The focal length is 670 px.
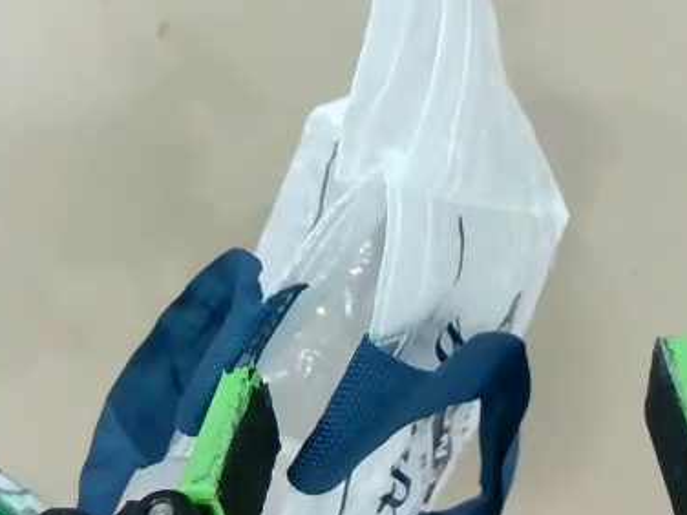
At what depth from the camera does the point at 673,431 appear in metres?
0.12

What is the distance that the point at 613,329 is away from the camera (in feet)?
1.31

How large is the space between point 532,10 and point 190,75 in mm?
241

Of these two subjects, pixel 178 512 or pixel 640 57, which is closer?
pixel 178 512

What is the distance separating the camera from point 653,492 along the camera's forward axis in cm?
40.1

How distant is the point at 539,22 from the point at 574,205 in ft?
0.39

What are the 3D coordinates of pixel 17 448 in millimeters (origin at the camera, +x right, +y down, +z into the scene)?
(-289, 171, 528)

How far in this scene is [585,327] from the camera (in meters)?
0.40

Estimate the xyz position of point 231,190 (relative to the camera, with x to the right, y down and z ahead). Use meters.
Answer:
(-0.078, -0.046, 0.456)

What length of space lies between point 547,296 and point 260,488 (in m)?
0.31

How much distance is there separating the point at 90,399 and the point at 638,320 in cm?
41.0

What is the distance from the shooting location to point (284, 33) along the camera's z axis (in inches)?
17.21

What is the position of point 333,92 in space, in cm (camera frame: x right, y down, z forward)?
(-0.7, -10.9, 43.2)

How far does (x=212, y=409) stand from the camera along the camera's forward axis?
0.426 ft

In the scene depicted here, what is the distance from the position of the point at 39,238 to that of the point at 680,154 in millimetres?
476

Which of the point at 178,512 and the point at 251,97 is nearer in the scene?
the point at 178,512

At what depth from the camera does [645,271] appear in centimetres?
39.1

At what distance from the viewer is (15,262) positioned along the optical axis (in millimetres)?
510

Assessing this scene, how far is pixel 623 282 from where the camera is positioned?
0.40 m

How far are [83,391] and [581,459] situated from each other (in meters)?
0.38

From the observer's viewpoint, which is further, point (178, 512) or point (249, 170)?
point (249, 170)
